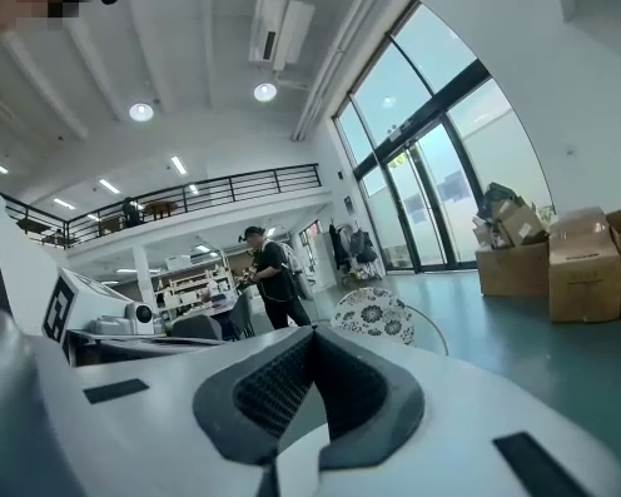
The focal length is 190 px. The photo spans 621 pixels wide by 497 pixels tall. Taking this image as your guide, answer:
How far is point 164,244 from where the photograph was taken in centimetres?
431.3

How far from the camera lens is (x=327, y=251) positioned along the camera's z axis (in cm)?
510.8

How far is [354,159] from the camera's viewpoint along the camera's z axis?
14.383ft

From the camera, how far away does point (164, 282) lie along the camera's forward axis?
12.849 feet

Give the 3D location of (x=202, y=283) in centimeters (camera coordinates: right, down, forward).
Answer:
(-248.4, 83.3, 401.5)

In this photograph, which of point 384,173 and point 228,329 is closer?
point 228,329

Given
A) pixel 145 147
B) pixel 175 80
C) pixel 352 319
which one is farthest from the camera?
pixel 145 147

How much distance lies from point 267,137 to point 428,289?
552.8 centimetres

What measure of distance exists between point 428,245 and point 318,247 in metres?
2.847

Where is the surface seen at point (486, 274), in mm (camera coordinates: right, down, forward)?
(1908, 322, 1613)

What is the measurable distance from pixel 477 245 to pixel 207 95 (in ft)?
23.108

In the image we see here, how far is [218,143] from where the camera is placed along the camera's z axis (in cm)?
453.1

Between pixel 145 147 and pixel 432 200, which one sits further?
pixel 145 147

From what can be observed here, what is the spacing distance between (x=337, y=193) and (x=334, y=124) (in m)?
1.939

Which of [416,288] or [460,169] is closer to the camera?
[460,169]

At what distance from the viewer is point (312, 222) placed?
21.076 ft

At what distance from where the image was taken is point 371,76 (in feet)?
9.949

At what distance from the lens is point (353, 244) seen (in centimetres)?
402.9

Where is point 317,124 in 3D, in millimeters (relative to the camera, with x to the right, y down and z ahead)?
(192, -3574, 4805)

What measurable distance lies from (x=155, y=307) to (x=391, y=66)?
7014mm

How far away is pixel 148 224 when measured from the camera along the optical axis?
359.6cm

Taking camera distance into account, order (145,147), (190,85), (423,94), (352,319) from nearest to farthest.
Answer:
(352,319) → (423,94) → (190,85) → (145,147)

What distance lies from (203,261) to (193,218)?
3.418 ft
